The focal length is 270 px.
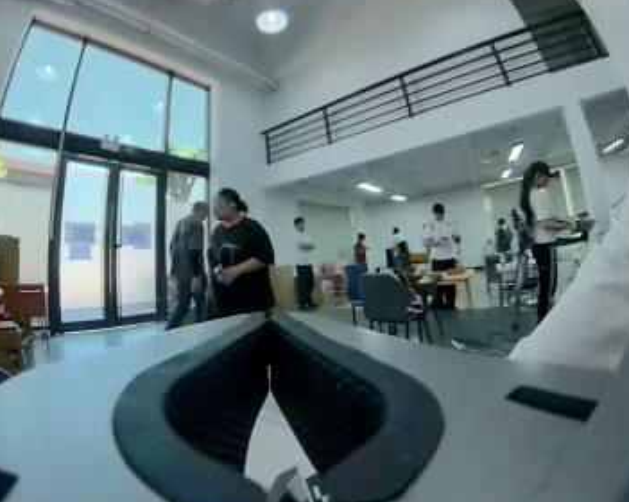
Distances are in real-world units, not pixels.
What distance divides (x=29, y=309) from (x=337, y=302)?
19.211 feet

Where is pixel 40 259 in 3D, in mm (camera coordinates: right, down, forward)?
(-3414, 345, 2460)

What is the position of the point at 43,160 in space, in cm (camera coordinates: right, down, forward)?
(-355.9, -98.9, 235.4)

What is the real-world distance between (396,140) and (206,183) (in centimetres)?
347.6

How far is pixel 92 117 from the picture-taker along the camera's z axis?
2826 mm

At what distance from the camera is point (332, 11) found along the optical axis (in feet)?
14.472

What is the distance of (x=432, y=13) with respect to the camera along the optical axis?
140.91 inches

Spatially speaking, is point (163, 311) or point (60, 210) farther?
point (163, 311)

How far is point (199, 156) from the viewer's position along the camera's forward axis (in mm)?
4520

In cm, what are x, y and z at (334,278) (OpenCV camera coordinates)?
(48.6, 68.7, 691.7)

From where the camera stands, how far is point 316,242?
6887 millimetres

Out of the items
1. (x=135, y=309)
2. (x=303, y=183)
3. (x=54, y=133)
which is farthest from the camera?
(x=303, y=183)

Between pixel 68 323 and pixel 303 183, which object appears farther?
pixel 303 183

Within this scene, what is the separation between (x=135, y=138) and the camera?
11.373ft

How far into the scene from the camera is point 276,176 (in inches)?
212.10

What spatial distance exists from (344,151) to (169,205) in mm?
3235

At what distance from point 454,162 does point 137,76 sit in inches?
248.84

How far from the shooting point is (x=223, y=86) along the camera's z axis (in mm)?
4603

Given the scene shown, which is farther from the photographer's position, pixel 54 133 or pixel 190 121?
pixel 190 121

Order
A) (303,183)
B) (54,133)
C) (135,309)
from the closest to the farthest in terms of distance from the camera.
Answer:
(54,133) → (135,309) → (303,183)

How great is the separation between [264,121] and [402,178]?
11.228 ft

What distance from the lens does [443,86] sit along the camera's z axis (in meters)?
3.806

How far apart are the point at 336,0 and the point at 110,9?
4.625m
